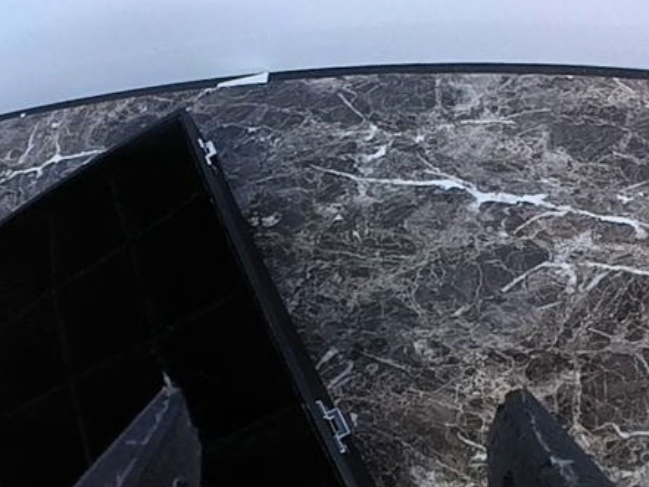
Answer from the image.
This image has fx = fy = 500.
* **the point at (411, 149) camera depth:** 420 millimetres
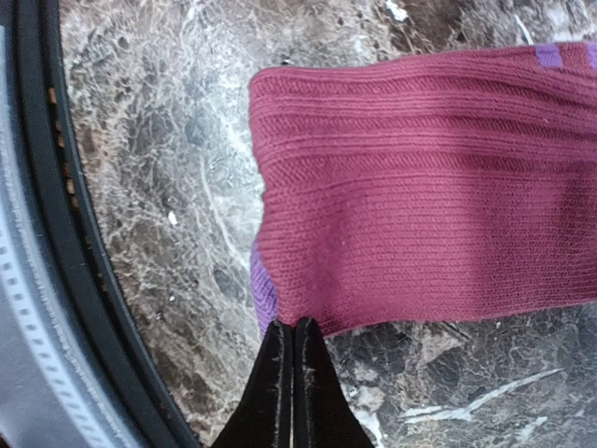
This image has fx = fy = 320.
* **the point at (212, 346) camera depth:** 123 millimetres
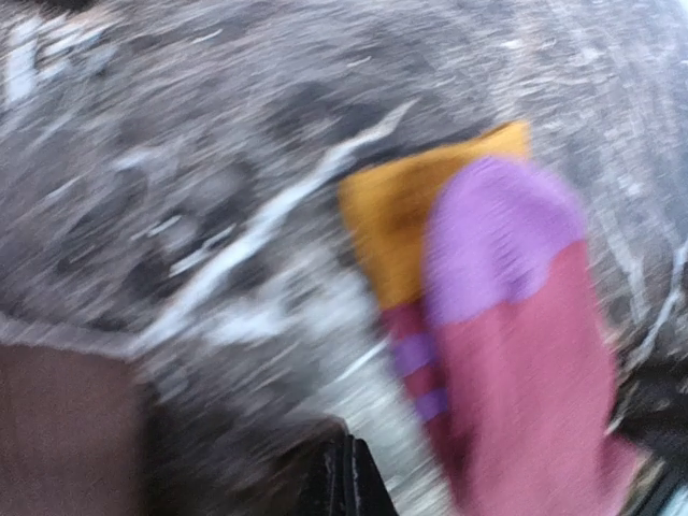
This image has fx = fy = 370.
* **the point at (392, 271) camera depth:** 96 millimetres
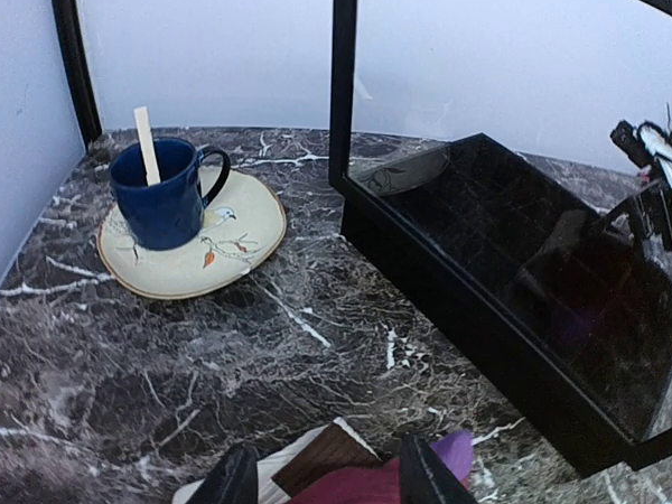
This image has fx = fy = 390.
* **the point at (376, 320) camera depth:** 346 millimetres
